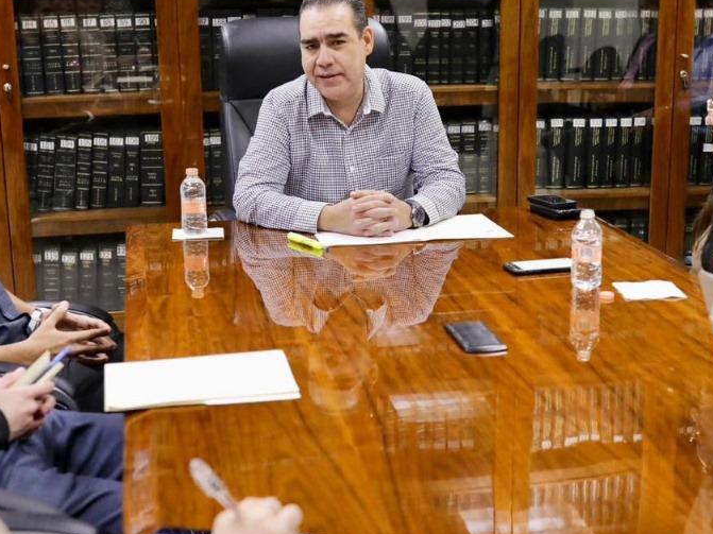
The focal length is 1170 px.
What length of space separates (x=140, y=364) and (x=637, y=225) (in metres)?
3.02

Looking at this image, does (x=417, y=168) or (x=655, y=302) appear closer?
(x=655, y=302)

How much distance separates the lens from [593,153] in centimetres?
447

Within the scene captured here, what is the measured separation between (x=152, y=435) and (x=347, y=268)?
1.02 metres

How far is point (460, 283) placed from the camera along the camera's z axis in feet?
7.88

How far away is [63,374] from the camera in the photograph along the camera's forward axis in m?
2.60

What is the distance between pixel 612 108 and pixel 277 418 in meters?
3.13

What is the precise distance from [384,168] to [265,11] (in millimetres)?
1139

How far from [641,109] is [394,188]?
5.27 feet

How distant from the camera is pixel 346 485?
1430 millimetres

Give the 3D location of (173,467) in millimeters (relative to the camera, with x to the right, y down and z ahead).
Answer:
(-232, 256, 1500)

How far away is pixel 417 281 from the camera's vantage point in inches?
95.5

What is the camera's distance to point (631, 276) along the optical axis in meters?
2.46

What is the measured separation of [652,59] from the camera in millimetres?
4376

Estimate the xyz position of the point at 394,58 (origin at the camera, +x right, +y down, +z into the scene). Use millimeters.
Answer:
(142, -764, 4326)

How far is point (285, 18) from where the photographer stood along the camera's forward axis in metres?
3.53

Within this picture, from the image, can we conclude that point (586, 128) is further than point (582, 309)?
Yes

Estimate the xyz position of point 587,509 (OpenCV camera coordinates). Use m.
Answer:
(0.27, 0.28, 1.36)

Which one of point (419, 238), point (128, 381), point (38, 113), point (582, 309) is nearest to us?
point (128, 381)

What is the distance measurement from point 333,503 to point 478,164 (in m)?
3.12

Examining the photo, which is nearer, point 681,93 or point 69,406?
point 69,406

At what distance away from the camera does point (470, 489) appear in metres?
1.41

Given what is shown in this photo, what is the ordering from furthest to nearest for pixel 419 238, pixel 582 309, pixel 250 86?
1. pixel 250 86
2. pixel 419 238
3. pixel 582 309
